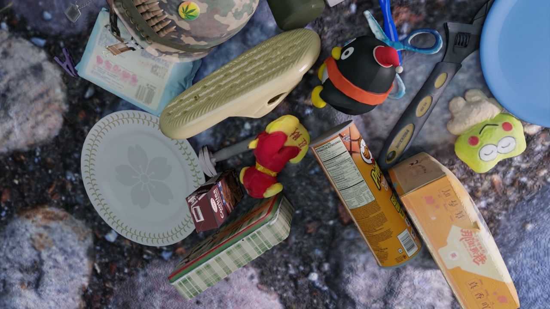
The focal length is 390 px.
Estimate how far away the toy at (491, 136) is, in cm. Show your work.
Edge pixels: (454, 97), (491, 169)
Real size across the view ≈ 11.4 cm
Size in the image = √((491 − 454)² + (169 − 97)²) = 81 px
Distance from the camera = focal length × real size / size in the image = 390 × 11.4 / 81 = 54.9 cm
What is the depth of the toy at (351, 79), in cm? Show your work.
Edge pixels: (318, 70), (401, 70)
Real size across the view ≈ 11.3 cm
Size in the image = 401 − 318 = 83 px
Distance from the camera = focal length × real size / size in the image = 390 × 11.3 / 83 = 53.1 cm
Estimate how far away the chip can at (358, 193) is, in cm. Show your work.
Edge pixels: (328, 130), (406, 263)
Real size across the view ≈ 22.9 cm
Size in the image = √((406 − 328)² + (263 − 130)²) = 154 px
Distance from the camera = focal length × real size / size in the image = 390 × 22.9 / 154 = 58.0 cm
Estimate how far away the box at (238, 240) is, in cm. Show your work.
Edge pixels: (173, 285), (292, 206)
Real size across the view ≈ 22.7 cm
Size in the image = √((292 − 173)² + (285 − 206)²) = 143 px
Distance from the camera = focal length × real size / size in the image = 390 × 22.7 / 143 = 61.9 cm
